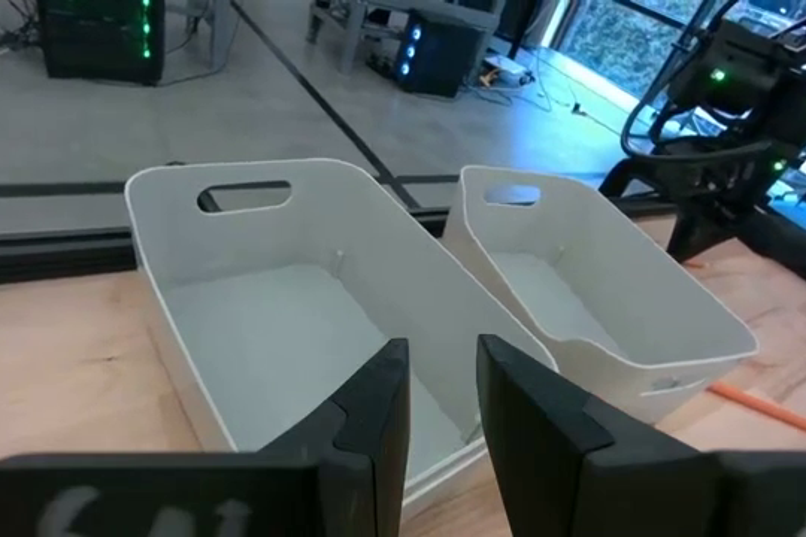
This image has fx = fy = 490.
In gripper-forward terms, how far away is the white bin @ (x=641, y=336) from the tips? A rough figure will do.
=> 239 millimeters.
what sideways move puts the gripper in line with the white bin @ (x=641, y=336)? A rough figure will do.
=> 179 millimeters right.
